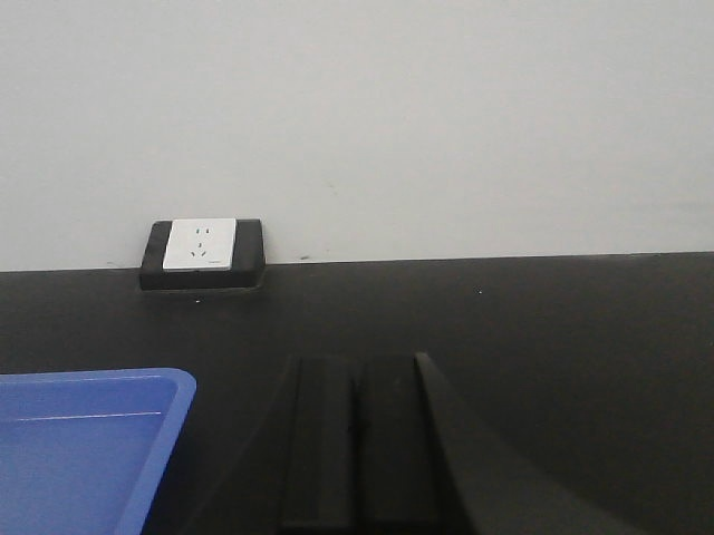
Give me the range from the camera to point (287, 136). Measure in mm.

approx. 746 millimeters

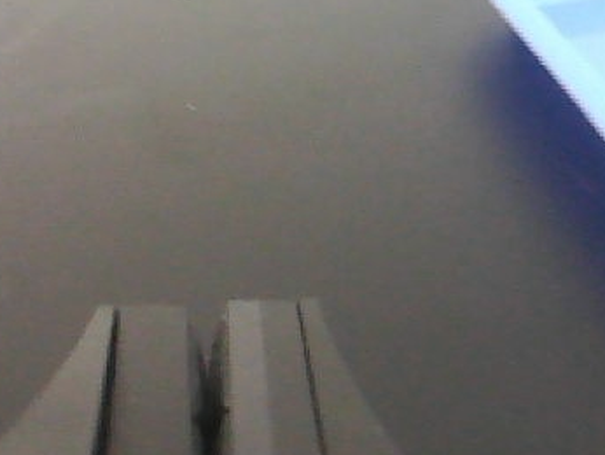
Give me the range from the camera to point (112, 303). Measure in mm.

approx. 302 millimeters

